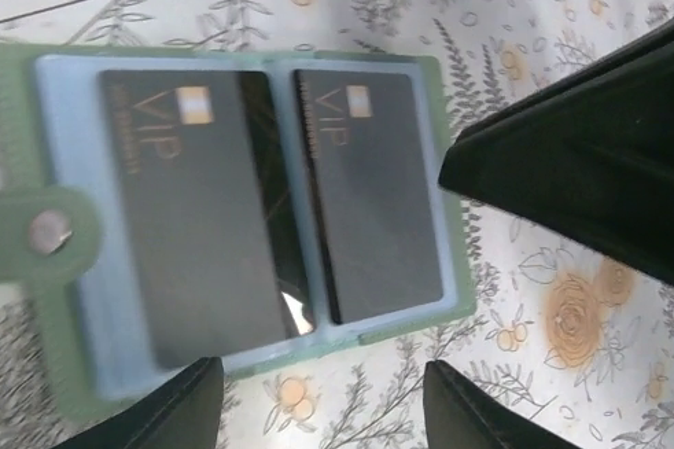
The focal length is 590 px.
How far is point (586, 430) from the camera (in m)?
0.285
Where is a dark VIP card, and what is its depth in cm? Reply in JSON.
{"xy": [360, 117], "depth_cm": 20.6}
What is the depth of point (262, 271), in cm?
18.5
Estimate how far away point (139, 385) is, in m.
0.164
